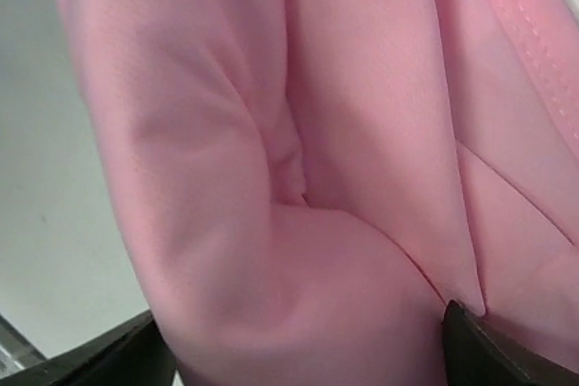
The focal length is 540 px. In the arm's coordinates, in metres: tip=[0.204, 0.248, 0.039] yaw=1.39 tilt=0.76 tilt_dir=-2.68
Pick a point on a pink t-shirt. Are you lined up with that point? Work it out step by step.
Pink t-shirt: at (364, 127)
Where the gripper would land if lowered straight down: (309, 317)
Offset right in the image ≈ 0.011 m
Offset up in the image ≈ 0.052 m
Image right, in the arm's axes = (cos(yaw), sin(yaw)) = (cos(1.39), sin(1.39)) = (0.180, 0.984)
Image up, in the arm's axes = (-sin(yaw), cos(yaw)) = (-0.984, 0.180)
Move = offset right × image right + offset up × image up = 0.011 × (0.180, 0.984) + 0.052 × (-0.984, 0.180) = (-0.049, 0.020) m
Target = tip + move = (0.204, 0.248) + (-0.049, 0.020) = (0.155, 0.268) m
Distance to move = √((-0.049)² + 0.020²) = 0.053 m
Lined up (within 0.02 m)? 0.053 ≥ 0.02, so no
